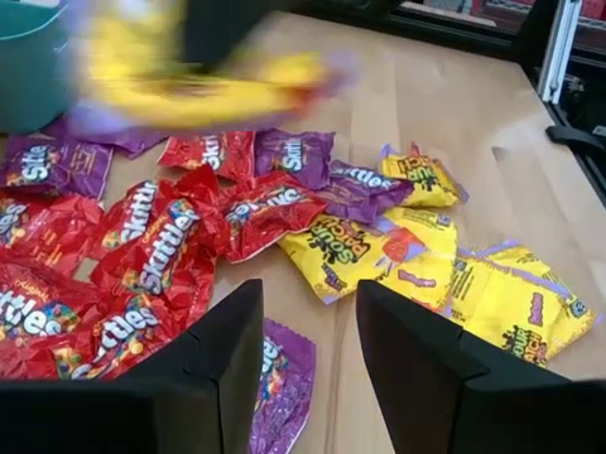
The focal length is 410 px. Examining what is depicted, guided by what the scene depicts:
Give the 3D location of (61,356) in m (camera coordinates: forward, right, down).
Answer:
(0.177, -0.110, 0.059)

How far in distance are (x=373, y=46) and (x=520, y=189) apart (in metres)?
0.29

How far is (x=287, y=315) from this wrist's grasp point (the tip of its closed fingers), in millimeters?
127

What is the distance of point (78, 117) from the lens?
0.31 metres

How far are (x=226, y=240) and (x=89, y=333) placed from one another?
0.295 feet

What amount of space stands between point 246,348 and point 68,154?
0.854 feet

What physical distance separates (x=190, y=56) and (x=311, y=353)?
157 mm

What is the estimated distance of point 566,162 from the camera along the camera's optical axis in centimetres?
42.6

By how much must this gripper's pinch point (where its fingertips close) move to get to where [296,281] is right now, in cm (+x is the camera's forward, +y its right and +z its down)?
(14.1, -0.7, 1.3)

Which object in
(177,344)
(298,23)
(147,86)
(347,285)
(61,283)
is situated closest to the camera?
(177,344)

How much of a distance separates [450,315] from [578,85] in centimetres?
54.3

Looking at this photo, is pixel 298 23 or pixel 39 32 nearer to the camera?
pixel 39 32

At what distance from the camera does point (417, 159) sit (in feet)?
1.12

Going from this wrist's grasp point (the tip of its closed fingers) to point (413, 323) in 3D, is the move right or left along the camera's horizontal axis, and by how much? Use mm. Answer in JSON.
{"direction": "right", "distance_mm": 19}

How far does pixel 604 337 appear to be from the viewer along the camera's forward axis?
269 mm

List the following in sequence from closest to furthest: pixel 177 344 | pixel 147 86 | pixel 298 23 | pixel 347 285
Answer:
pixel 177 344
pixel 147 86
pixel 347 285
pixel 298 23

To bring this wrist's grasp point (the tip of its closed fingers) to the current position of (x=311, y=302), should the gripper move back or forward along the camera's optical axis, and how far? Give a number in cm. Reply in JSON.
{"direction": "forward", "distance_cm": 13.3}

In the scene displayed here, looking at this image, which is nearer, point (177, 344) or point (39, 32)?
point (177, 344)

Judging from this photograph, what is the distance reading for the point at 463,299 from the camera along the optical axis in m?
0.25

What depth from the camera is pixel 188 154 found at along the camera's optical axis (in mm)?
300

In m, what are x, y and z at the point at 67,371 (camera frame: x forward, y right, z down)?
(0.172, -0.104, 0.064)

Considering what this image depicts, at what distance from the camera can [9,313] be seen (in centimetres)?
18.3

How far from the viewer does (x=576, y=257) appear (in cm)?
32.1

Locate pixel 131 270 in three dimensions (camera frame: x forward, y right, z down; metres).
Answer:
(0.218, -0.094, 0.024)

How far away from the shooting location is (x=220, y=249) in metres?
0.24

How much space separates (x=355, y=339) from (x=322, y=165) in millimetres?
139

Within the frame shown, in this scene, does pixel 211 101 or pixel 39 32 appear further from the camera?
pixel 39 32
